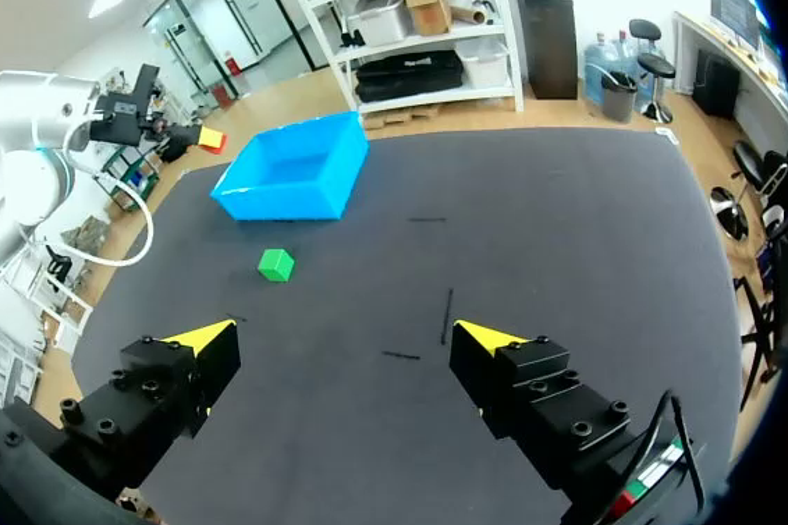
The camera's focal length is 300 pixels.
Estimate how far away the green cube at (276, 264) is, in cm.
37.9
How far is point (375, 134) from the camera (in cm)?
190.8
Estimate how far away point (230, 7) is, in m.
2.917
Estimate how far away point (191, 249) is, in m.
0.501
